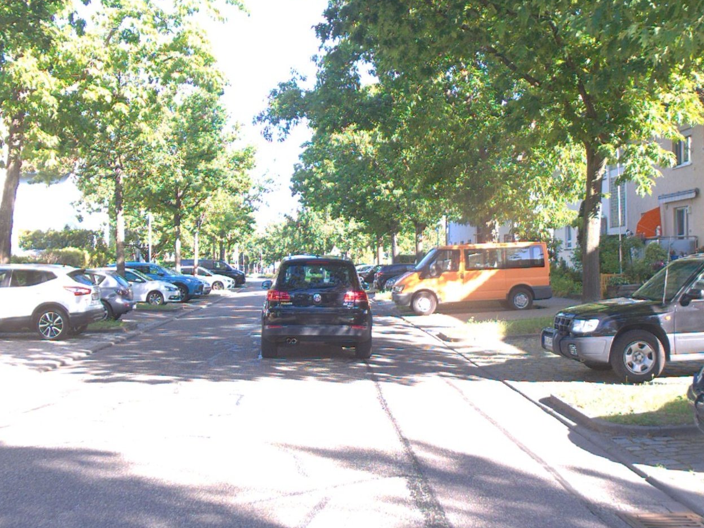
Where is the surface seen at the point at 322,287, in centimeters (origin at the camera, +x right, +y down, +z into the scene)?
(-45, 35, 1418)

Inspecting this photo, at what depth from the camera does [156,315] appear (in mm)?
27608

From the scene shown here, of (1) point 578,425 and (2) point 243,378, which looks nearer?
(1) point 578,425

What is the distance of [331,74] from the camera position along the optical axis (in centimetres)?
2574

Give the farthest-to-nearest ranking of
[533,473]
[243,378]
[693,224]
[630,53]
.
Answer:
[693,224] > [243,378] > [630,53] > [533,473]

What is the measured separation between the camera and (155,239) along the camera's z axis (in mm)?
66180

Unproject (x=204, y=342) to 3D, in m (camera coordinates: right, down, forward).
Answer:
(-2.91, 1.47, 18.01)

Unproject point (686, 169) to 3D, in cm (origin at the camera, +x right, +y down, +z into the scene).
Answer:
(1263, -339, 3439)

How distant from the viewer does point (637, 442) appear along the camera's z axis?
25.9ft

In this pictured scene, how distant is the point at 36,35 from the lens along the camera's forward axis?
53.4 feet

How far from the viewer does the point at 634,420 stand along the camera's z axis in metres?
8.48

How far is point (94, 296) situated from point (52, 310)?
1.00 metres

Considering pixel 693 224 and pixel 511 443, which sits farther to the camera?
pixel 693 224

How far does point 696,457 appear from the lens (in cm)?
720

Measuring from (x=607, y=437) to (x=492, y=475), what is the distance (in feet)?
6.57

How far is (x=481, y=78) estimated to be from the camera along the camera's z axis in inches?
1112

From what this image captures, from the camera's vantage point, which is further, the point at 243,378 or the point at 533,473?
the point at 243,378

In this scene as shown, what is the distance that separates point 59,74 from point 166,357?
1373 cm

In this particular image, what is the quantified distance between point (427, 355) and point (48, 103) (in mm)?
12243

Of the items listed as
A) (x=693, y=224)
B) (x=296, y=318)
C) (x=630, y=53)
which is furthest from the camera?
(x=693, y=224)

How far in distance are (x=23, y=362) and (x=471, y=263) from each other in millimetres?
15352

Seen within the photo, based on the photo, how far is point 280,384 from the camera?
37.5 ft

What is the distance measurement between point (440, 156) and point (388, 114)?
9.81 feet
